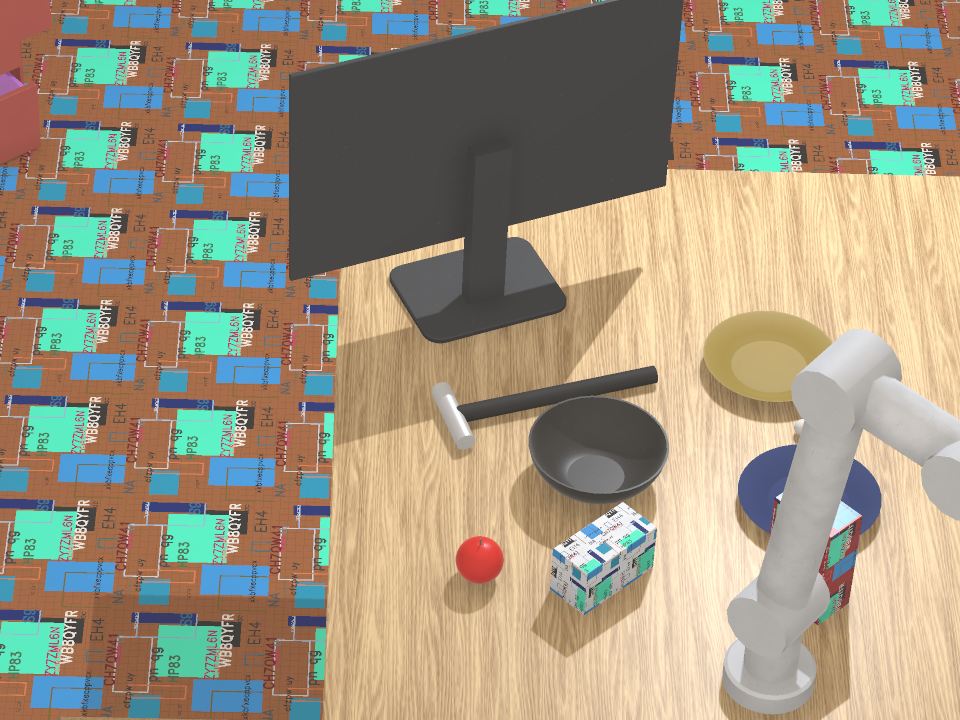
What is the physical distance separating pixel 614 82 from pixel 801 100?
1.748 meters

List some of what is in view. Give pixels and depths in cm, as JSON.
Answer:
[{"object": "bowl", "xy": [598, 449], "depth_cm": 465.7}, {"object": "plate", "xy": [762, 353], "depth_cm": 481.6}]

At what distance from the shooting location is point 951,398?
15.642 ft

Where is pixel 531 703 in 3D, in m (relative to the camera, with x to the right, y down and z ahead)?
(0.065, 0.433, 4.321)

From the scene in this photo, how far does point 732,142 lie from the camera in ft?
20.752

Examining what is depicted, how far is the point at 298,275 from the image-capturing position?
15.495 ft

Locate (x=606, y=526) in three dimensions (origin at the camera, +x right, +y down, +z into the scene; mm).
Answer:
(164, 216, 4449)

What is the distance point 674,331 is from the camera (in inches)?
190.89

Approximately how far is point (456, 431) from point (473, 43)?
20.68 inches

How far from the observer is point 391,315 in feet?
15.915

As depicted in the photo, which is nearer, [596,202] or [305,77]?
[305,77]

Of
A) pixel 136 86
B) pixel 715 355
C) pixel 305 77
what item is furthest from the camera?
pixel 136 86

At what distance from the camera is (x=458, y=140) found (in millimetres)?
4681

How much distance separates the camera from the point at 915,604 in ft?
14.677

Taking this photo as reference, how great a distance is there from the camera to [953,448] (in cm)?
390.0

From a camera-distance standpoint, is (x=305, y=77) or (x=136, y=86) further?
(x=136, y=86)

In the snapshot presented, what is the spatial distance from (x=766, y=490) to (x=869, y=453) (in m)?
0.169

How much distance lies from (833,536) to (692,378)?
510mm
